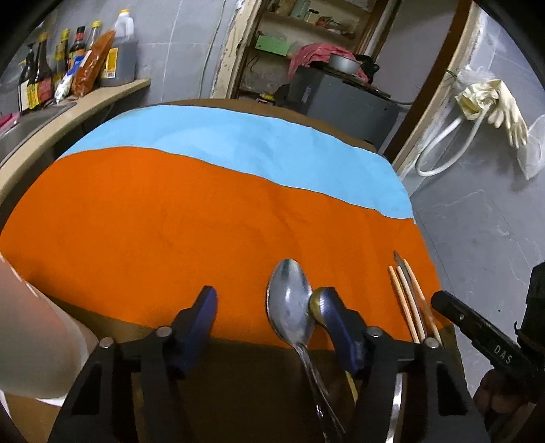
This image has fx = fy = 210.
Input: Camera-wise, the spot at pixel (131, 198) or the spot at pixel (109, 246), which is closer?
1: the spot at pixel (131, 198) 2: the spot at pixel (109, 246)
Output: 2
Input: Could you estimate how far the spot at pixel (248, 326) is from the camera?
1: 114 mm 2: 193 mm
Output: 1
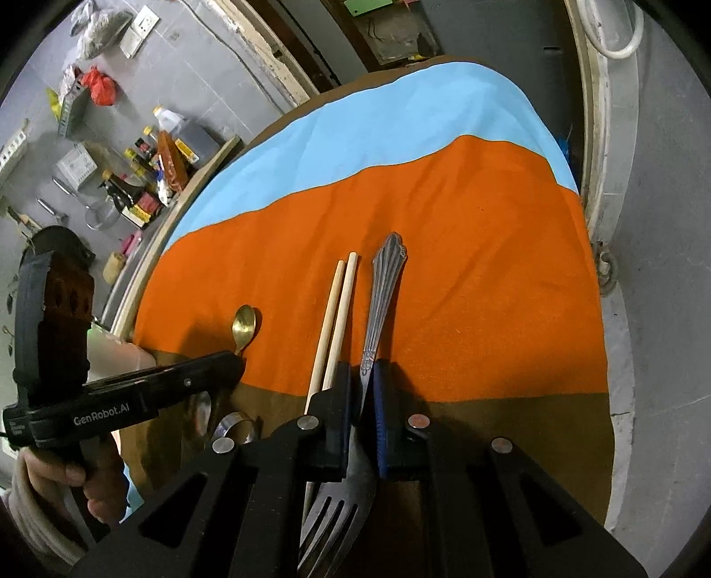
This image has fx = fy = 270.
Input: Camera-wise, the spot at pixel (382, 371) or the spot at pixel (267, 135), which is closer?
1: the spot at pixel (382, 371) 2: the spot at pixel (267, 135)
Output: 1
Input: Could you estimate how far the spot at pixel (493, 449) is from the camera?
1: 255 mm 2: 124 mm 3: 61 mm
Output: 3
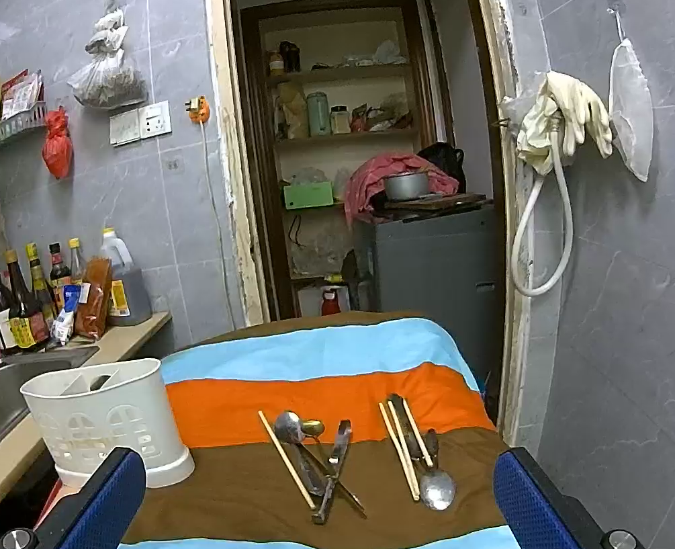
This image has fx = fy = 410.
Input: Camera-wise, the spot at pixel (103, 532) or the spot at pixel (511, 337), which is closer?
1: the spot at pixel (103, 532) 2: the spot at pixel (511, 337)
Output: 1
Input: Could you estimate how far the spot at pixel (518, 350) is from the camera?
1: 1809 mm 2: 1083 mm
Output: 2
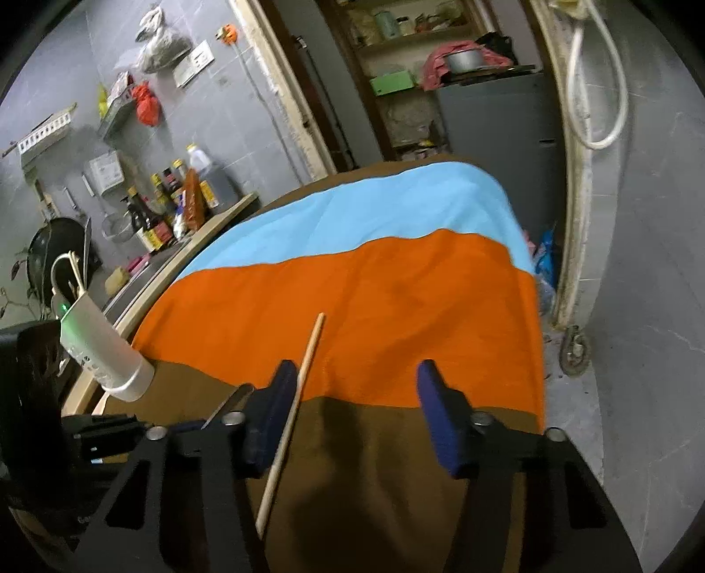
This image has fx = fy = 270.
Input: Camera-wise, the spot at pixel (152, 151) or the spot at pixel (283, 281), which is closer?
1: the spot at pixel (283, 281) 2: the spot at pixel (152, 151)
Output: 1
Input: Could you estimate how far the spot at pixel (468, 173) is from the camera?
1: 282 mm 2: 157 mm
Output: 1
